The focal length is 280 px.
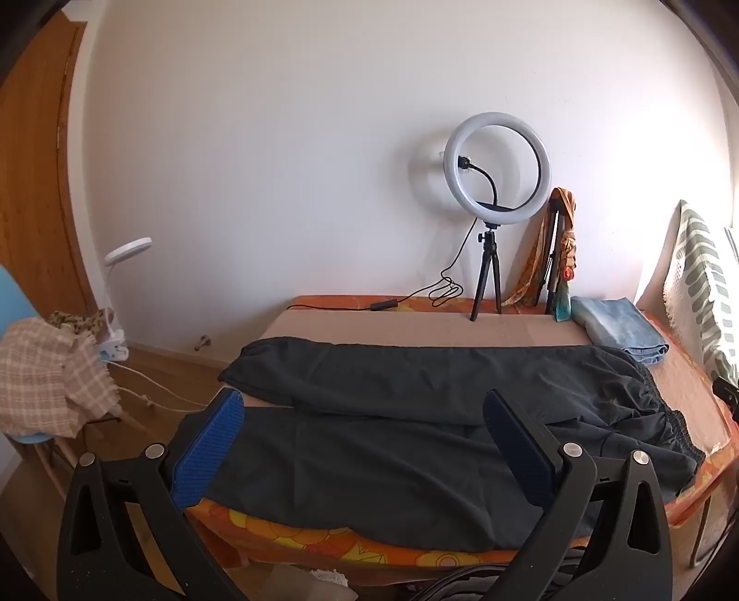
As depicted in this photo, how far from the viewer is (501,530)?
0.218 m

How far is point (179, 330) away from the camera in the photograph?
3.179 feet

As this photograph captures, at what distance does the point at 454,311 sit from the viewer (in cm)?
63.4

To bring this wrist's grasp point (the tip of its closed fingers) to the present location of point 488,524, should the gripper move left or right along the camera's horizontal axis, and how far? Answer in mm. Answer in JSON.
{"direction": "right", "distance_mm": 129}

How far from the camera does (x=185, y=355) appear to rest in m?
1.027

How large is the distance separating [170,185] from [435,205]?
794mm

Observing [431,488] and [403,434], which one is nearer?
[431,488]

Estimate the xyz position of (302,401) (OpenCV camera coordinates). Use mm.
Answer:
(-92, 138, 397)

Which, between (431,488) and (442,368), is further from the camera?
(442,368)

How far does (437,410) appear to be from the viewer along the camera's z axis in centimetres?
36.2

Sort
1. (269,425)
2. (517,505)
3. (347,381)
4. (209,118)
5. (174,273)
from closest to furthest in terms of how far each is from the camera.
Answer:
(517,505) < (269,425) < (347,381) < (209,118) < (174,273)

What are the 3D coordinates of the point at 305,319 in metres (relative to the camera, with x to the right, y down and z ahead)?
(-0.135, 0.029, 0.639)

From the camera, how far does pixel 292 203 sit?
0.667 m

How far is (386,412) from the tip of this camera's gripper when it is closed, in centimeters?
26.1

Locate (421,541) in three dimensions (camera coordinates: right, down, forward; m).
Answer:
(0.057, 0.234, 0.208)

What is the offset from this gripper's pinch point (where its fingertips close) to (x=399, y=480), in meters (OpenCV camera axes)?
(0.038, 0.155, 0.139)

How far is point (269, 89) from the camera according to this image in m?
0.526

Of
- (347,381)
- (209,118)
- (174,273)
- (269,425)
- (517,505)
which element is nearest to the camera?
(517,505)

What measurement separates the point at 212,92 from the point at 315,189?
44.6 cm

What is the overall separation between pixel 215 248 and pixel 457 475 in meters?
0.834

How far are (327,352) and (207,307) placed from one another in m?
0.604

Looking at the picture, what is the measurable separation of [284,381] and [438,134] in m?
0.587

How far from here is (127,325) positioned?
1.053 metres

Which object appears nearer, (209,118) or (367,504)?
(367,504)

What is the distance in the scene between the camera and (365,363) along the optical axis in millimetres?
486

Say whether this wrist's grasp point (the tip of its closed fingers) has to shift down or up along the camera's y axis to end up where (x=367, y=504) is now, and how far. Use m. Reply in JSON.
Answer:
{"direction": "down", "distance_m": 0.173}

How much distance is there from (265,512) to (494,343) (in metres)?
0.479
